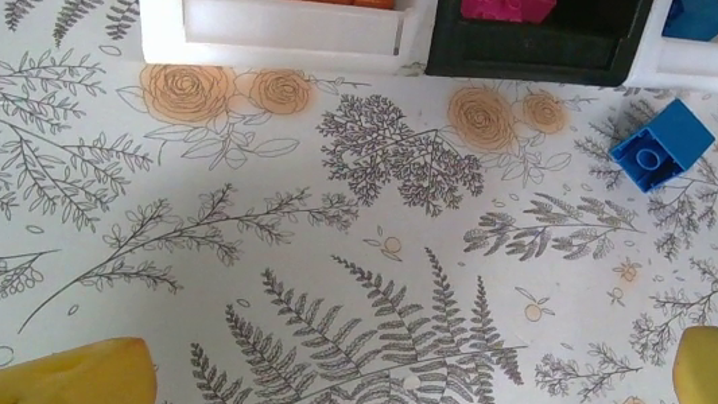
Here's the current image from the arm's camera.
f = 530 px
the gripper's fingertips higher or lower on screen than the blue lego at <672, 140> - Lower
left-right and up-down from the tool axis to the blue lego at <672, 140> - Right: 5.6in / down: 1.5in
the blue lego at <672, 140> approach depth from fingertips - 7.4in
